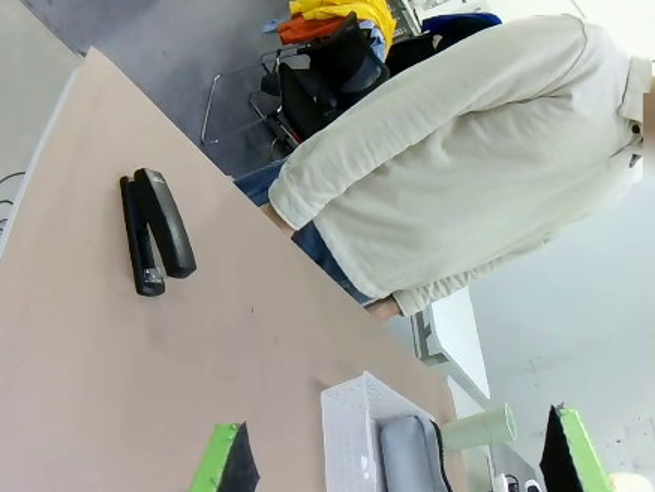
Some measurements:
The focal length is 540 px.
The depth at the pouch located at (415, 471) is 763 millimeters.
Of the basket located at (349, 452) and the spot at (138, 456), the one in front from the camera's view is the spot at (138, 456).
The distance between the lens and the pale green cup located at (480, 426) is 1139 millimeters.
The camera is separated from the spot at (206, 275) by 601 millimeters.
Along the depth axis, the spot at (642, 320) lies beyond the spot at (183, 96) by 627 millimeters.
Out of the spot at (336, 47) and the stapler located at (158, 230), the one further from the camera is the spot at (336, 47).
The range from the camera to the spot at (360, 291) is 1030 millimeters.
